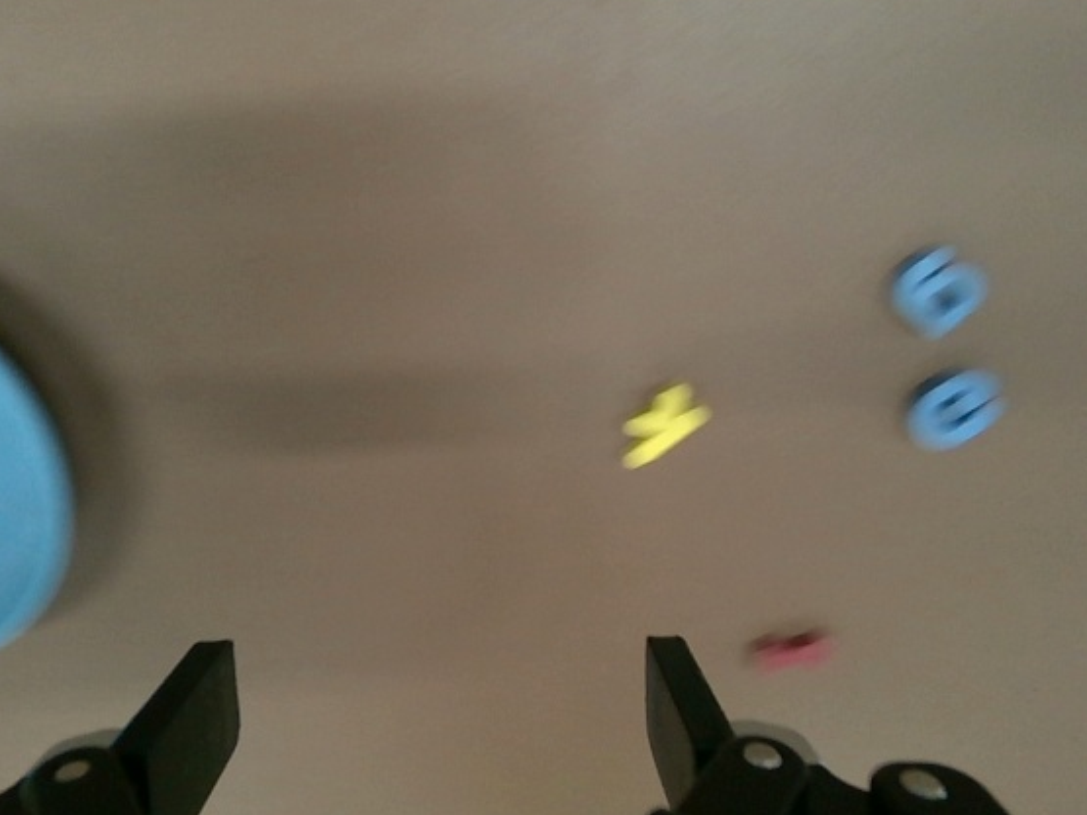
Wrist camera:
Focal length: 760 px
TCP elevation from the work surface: 16.6 cm
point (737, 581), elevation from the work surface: 0.0 cm
